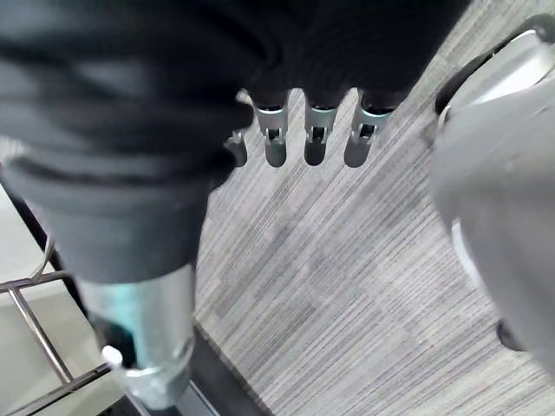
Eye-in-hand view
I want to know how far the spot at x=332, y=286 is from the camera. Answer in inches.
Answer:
25.6 inches
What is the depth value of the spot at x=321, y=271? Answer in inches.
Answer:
26.0 inches
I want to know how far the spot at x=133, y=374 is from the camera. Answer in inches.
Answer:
2.9 inches
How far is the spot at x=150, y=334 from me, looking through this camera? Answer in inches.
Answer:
2.8 inches
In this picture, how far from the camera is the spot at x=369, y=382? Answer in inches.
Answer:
24.8 inches
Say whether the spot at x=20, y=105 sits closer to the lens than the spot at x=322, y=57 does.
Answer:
Yes
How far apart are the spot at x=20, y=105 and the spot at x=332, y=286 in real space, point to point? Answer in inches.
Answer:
26.2 inches
